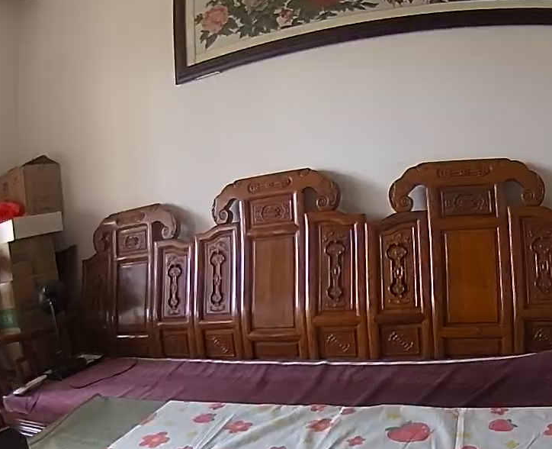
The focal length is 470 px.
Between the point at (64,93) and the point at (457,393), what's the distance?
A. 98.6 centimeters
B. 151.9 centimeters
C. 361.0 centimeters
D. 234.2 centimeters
D
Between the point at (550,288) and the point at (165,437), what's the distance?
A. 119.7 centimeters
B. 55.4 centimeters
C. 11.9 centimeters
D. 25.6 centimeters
A
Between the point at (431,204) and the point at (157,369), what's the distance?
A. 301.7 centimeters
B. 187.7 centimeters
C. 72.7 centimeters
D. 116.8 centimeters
D
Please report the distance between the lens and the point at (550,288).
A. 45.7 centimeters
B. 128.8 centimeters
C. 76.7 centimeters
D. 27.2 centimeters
B
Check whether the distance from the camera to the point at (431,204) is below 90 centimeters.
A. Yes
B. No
B
